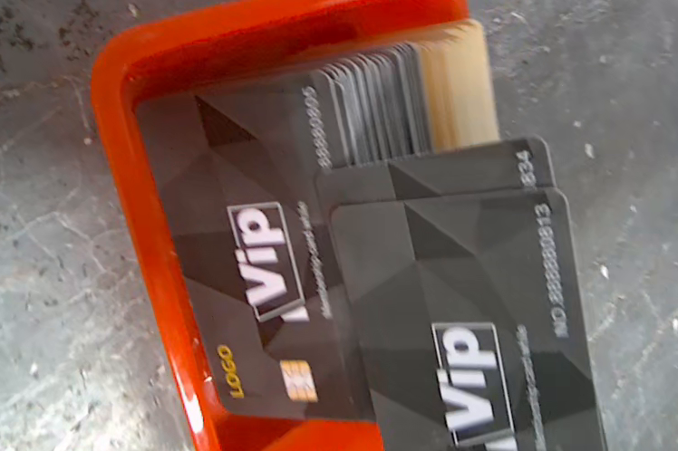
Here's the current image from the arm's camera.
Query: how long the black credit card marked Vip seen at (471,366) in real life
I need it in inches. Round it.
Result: Approximately 1 in.
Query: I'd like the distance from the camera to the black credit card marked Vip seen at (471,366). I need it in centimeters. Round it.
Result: It's 13 cm away.
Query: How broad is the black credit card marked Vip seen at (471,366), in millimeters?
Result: roughly 15 mm
